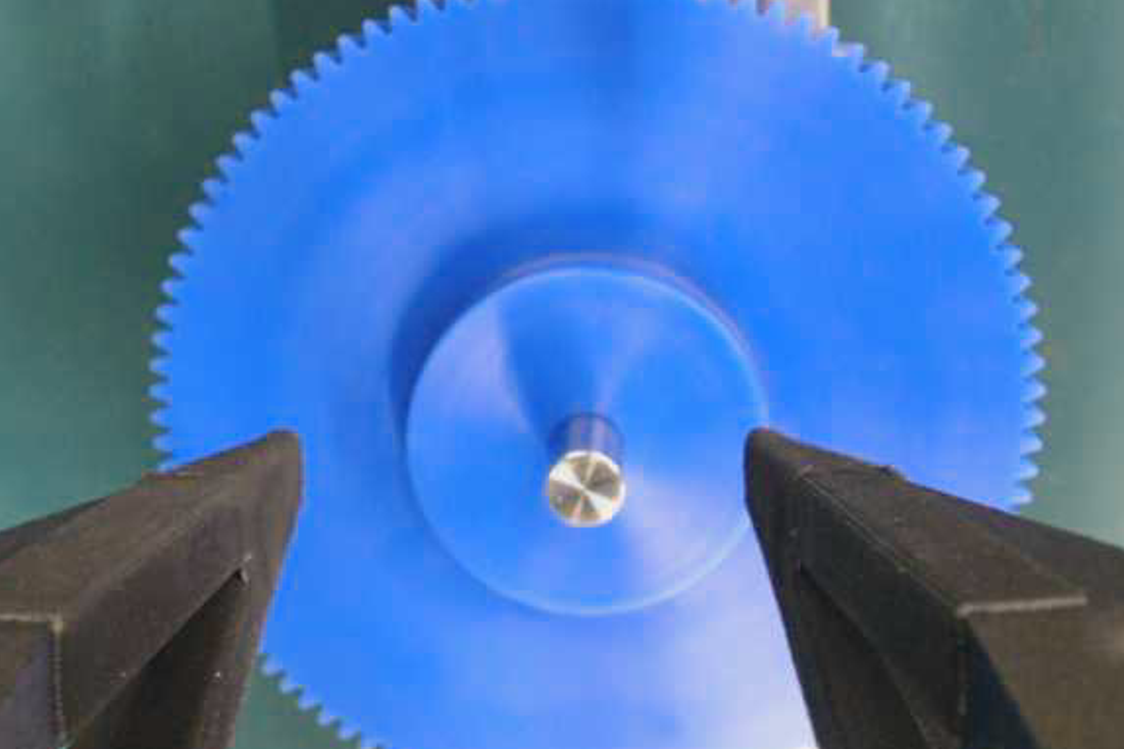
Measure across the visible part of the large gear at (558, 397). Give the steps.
True size ≈ 15.1 cm
Edges: (304, 687), (860, 56)
Size in the image = √((860 − 304)² + (687 − 56)²) = 841 px
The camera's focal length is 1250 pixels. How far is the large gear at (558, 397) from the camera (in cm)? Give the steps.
Depth = focal length × true size ÷ size in the image = 1250 × 15.1 ÷ 841 = 22.4 cm
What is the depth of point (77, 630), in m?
0.100
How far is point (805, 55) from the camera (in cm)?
20.2
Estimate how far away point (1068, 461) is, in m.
0.267
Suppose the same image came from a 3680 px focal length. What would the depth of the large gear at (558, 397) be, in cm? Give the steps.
Depth = focal length × true size ÷ size in the image = 3680 × 15.1 ÷ 841 = 66.1 cm
